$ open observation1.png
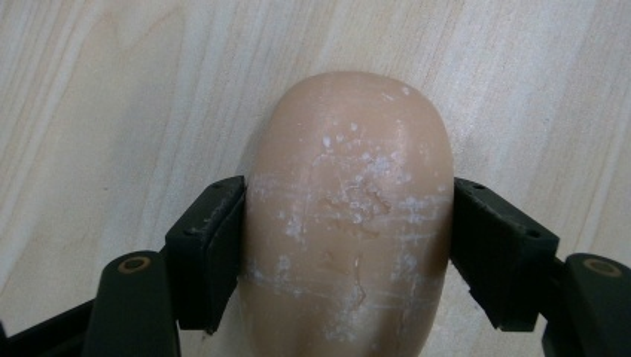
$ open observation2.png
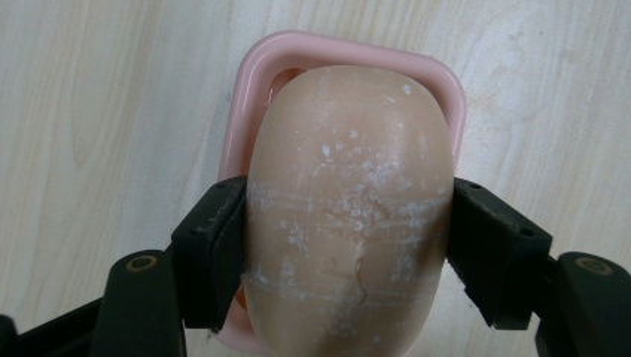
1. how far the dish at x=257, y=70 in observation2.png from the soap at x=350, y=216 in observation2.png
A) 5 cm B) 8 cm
B) 8 cm
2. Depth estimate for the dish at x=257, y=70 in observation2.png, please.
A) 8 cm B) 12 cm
B) 12 cm
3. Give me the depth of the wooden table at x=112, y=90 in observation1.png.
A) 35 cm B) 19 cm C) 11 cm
C) 11 cm
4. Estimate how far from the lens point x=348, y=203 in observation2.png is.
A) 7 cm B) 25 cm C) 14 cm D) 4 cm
A) 7 cm
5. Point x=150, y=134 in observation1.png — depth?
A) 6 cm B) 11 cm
B) 11 cm
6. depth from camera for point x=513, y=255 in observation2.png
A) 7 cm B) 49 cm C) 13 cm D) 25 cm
A) 7 cm
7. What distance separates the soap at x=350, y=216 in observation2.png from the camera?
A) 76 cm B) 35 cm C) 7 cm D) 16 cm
C) 7 cm
